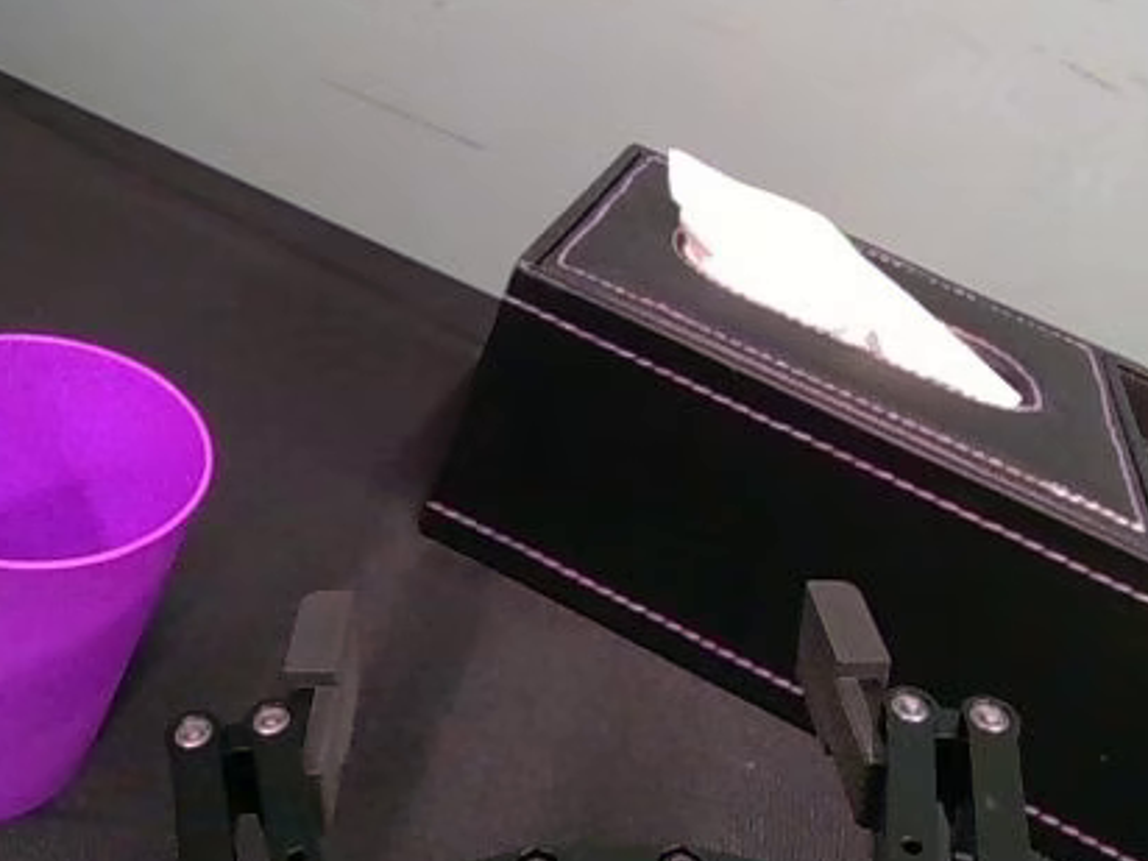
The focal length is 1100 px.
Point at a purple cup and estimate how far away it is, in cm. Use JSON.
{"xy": [12, 567], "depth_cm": 17.0}
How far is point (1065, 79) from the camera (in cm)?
59.1
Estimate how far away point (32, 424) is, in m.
0.23
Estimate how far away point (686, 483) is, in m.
0.29
